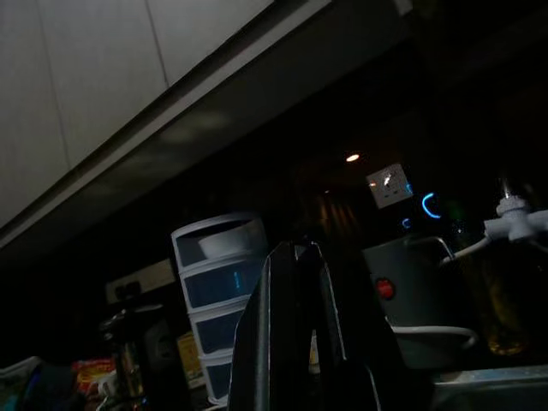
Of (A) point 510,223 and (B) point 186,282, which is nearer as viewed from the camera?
(A) point 510,223

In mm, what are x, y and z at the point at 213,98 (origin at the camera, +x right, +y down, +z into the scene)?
(-110, -180, 645)

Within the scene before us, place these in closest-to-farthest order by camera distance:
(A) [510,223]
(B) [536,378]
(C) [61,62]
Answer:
(A) [510,223] < (B) [536,378] < (C) [61,62]

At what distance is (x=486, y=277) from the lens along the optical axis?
58.4 cm

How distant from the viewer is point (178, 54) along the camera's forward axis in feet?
2.068

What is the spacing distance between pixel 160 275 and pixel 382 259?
2.536 ft

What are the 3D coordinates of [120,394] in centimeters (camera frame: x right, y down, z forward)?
(-38.4, 50.8, 85.7)

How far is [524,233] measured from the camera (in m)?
0.380

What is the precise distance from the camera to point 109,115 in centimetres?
78.2

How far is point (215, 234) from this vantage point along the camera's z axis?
0.822 m

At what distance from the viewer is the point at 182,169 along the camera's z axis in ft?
3.249

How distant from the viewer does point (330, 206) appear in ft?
2.714

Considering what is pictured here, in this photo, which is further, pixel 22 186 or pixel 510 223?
pixel 22 186

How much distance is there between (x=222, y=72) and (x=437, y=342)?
0.599m

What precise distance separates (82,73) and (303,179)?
1.978 ft

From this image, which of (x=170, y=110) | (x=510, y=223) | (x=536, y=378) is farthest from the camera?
(x=170, y=110)

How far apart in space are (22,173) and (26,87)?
259 mm

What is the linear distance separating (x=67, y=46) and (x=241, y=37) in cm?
59.5

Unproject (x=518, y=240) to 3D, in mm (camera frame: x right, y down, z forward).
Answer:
(282, 53, 389)

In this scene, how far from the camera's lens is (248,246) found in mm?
819

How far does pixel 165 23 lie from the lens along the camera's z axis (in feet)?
2.132

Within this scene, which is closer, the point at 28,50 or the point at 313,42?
the point at 313,42

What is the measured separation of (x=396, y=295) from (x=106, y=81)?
2.507 feet
